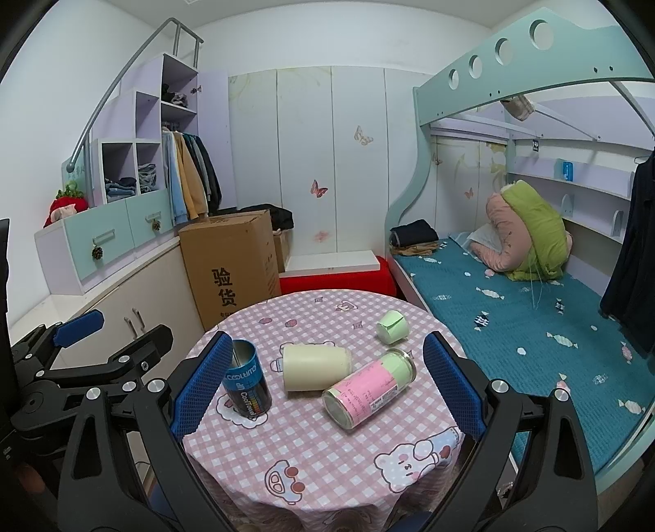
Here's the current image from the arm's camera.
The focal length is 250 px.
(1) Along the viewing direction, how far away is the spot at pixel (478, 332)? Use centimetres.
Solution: 87.1 centimetres
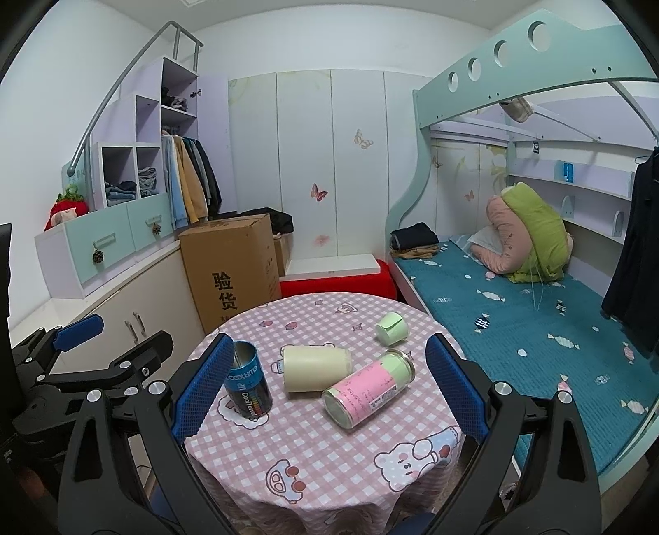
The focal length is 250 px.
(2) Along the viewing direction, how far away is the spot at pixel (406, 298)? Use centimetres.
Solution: 148.9 centimetres
